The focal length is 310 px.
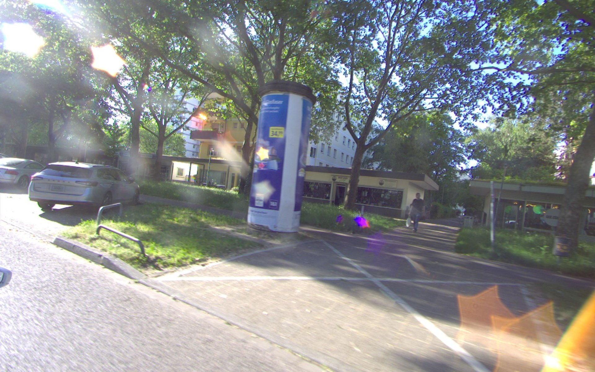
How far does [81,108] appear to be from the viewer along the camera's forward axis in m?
28.4

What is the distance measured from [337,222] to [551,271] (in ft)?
20.7

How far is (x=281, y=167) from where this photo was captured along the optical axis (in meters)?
8.02

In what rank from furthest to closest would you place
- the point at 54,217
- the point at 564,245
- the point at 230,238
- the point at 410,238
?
1. the point at 410,238
2. the point at 54,217
3. the point at 564,245
4. the point at 230,238

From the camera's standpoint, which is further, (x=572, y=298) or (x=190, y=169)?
(x=190, y=169)

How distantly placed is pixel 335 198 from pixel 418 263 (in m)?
25.0

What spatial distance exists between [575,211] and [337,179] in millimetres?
20100

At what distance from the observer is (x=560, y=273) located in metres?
7.63

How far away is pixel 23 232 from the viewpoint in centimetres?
657

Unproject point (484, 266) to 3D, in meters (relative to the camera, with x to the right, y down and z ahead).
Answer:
(4.57, 1.71, 7.50)

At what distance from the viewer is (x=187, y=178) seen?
4337 cm

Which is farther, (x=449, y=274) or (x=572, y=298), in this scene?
(x=449, y=274)

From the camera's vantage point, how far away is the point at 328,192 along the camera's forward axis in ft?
120

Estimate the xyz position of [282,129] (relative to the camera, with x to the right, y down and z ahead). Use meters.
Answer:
(-0.42, -1.64, 7.98)

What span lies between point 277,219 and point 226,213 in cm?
521

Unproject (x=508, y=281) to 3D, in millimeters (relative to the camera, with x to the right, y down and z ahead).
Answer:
(4327, 1729, 6326)

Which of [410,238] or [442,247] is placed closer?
[442,247]

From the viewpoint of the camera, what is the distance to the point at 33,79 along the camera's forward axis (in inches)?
803

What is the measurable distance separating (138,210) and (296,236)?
6.36 m

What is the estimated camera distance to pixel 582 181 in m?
9.72

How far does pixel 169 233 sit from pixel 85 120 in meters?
35.2

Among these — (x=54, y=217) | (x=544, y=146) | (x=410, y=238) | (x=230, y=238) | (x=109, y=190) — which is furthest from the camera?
(x=544, y=146)

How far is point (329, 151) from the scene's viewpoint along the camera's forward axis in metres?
49.0
